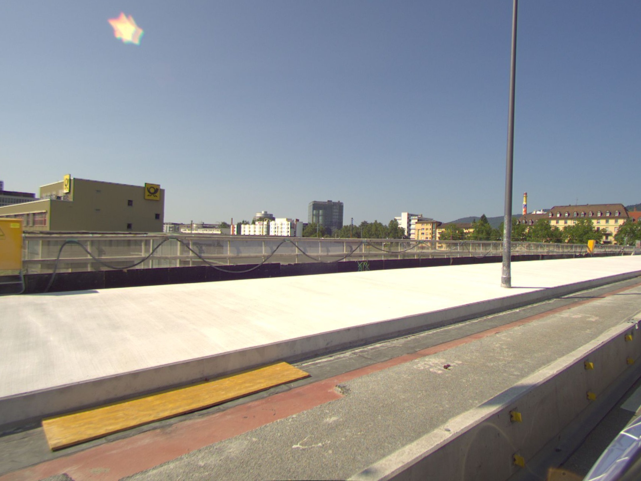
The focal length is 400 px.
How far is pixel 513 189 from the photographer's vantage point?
10.9 metres

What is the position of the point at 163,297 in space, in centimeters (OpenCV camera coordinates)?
(-304, 106, 767)

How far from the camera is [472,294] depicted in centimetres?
916

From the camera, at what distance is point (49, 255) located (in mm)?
8371

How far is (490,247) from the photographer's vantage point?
21.8 metres

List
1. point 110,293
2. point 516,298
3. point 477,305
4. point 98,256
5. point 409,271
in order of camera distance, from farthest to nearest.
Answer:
point 409,271 > point 516,298 > point 98,256 > point 477,305 > point 110,293

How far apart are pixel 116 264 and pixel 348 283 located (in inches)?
225

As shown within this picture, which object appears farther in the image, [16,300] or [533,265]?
[533,265]

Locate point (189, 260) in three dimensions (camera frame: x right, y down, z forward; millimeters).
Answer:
(-3452, 515, 10432)

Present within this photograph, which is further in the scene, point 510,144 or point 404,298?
point 510,144

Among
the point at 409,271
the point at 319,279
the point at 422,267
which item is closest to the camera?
the point at 319,279

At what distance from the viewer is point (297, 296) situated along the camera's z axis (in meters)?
8.30

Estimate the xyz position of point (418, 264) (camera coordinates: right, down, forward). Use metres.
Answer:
(4.21, 0.99, 17.27)

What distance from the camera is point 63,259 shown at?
855 cm

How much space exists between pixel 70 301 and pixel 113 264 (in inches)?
92.1

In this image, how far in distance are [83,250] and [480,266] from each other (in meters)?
14.7

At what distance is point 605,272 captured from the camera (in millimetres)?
16412

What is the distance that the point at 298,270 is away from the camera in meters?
12.9

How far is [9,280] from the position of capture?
7922 millimetres

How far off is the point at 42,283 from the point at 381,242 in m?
11.0

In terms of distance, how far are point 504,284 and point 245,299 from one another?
7.29 meters

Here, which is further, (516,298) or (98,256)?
(516,298)

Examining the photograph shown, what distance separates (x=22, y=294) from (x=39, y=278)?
89cm
